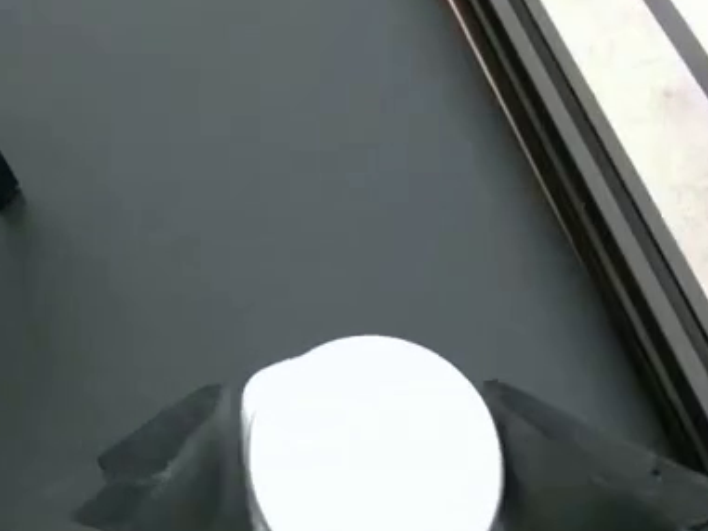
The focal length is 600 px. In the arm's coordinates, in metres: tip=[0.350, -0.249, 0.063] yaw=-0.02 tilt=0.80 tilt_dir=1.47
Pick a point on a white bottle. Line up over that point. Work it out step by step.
White bottle: at (367, 420)
Spot straight below the gripper: (350, 402)
Offset right in the picture: about -0.001 m
Offset up in the picture: about -0.008 m
Picture right, in the arm's axes = (cos(yaw), sin(yaw)) = (cos(-0.02), sin(-0.02)) = (1.000, -0.020)
Picture up, in the arm's axes = (-sin(yaw), cos(yaw)) = (0.020, 1.000)
Move = offset right * picture right + offset up * picture up = -0.001 * (1.000, -0.020) + (-0.008) * (0.020, 1.000) = (-0.001, -0.008) m
Goal = tip + move = (0.350, -0.249) + (-0.001, -0.008) = (0.349, -0.257) m
Distance to move = sqrt((-0.001)^2 + (-0.008)^2) = 0.008 m
Lined up already (within 0.02 m)? 0.008 < 0.02, so yes
